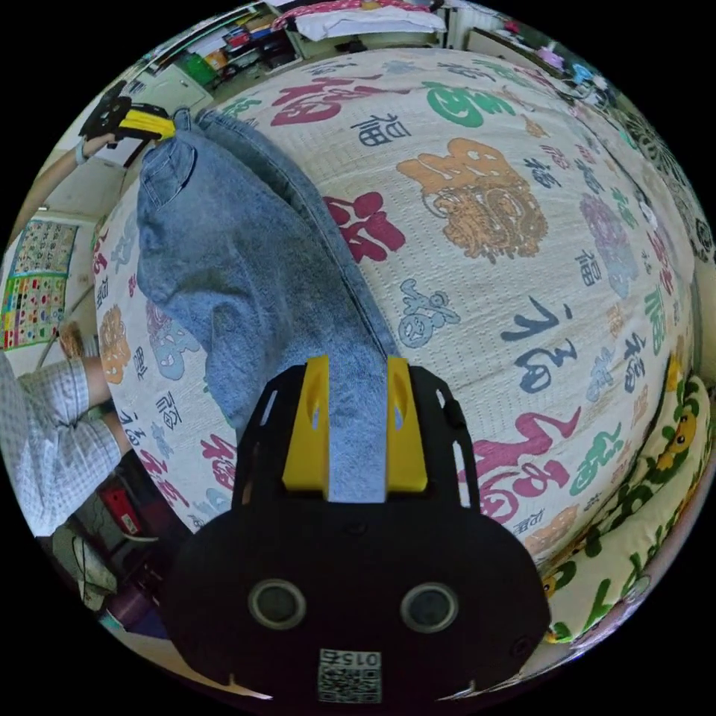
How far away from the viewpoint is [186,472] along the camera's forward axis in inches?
11.78

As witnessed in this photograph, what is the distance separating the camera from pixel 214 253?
212 millimetres

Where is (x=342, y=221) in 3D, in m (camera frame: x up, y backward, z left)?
(0.152, -0.197, 0.019)

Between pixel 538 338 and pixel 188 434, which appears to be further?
pixel 188 434

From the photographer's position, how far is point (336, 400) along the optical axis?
223 millimetres

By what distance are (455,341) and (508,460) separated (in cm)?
18.0

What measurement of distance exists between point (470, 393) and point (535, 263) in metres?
0.175

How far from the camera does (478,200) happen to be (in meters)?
0.175

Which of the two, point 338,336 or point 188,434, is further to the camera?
point 188,434

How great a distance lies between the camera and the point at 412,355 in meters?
0.211

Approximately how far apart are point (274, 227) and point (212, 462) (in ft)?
1.200

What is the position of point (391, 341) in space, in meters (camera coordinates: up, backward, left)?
(0.022, -0.211, -0.031)

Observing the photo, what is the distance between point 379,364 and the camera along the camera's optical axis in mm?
214

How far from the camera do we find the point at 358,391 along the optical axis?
0.723 ft

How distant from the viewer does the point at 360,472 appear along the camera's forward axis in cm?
23.9

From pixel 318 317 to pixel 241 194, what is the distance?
20.8cm

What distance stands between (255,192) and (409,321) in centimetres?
25.1

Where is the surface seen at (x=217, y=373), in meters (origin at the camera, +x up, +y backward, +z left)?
(-0.012, -0.209, 0.165)

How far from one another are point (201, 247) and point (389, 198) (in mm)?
257

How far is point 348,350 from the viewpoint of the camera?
0.701 feet
